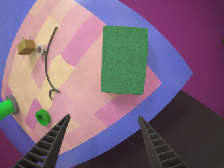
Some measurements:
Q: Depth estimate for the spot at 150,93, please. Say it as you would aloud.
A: Twenty centimetres.
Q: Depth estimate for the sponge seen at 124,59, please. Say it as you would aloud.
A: Fifteen centimetres.
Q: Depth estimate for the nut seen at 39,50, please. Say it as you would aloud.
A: Nineteen centimetres.
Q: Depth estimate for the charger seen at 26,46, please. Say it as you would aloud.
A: Fifteen centimetres.
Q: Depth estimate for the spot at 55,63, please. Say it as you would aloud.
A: Twenty centimetres.
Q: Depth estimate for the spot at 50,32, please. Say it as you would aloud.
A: Eighteen centimetres.
